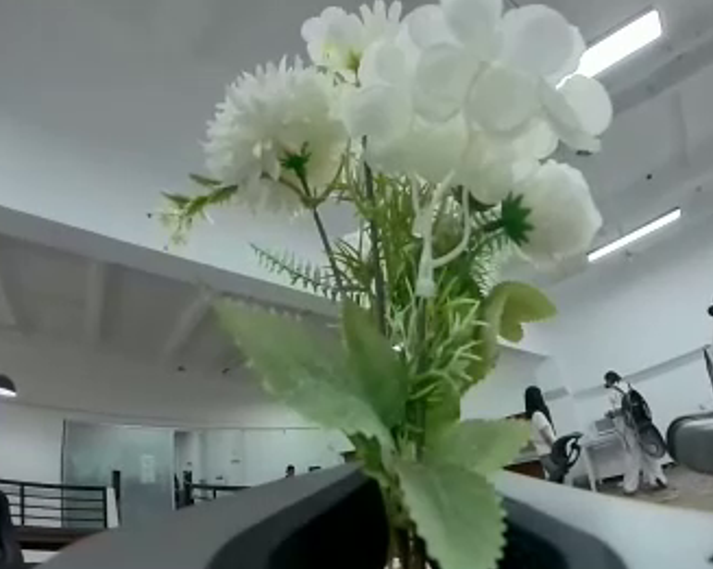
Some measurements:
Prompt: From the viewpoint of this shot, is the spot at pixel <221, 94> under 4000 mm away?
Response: Yes

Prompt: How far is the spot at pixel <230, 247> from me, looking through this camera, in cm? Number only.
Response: 185.5

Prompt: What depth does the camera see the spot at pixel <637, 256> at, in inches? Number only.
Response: 164.6

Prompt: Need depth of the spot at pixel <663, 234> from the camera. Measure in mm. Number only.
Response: 3872

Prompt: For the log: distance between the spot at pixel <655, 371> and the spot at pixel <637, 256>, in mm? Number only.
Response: 1880

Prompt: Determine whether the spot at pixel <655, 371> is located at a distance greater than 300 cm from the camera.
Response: Yes

